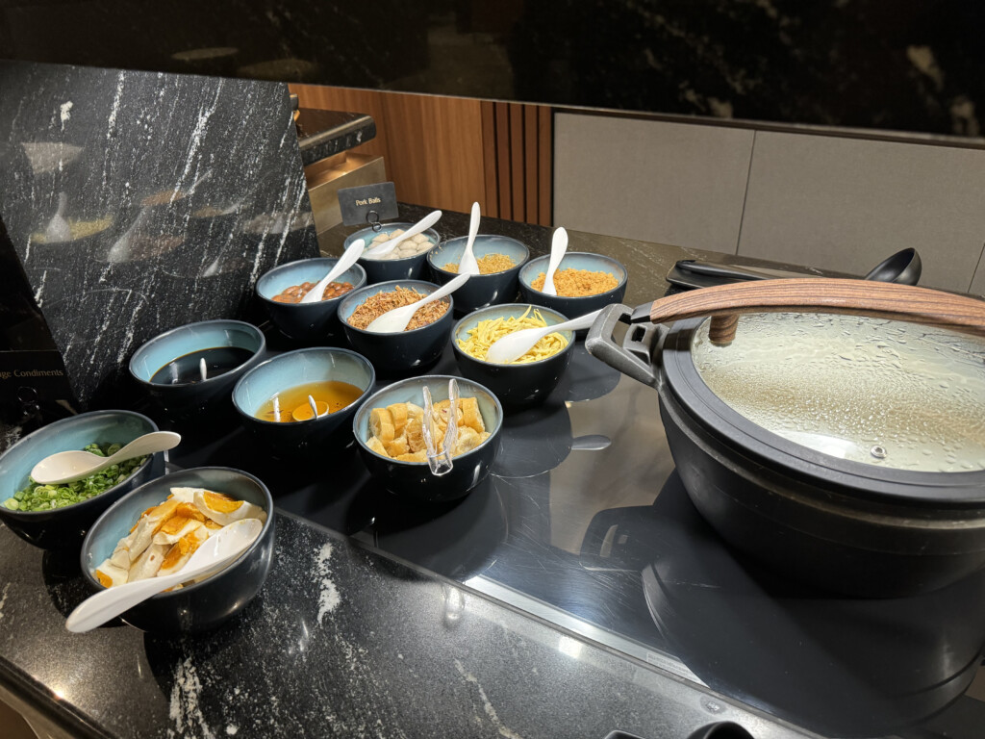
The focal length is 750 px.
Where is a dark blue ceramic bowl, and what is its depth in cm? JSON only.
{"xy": [207, 591], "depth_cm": 48.7}
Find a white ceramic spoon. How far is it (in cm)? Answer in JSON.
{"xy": [154, 585], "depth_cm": 47.1}
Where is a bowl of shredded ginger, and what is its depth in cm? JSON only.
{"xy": [523, 369], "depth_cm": 65.1}
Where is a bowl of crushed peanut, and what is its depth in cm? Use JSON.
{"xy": [398, 343], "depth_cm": 71.0}
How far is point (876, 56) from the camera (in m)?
0.28
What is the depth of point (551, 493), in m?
0.61
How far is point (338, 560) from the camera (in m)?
0.57
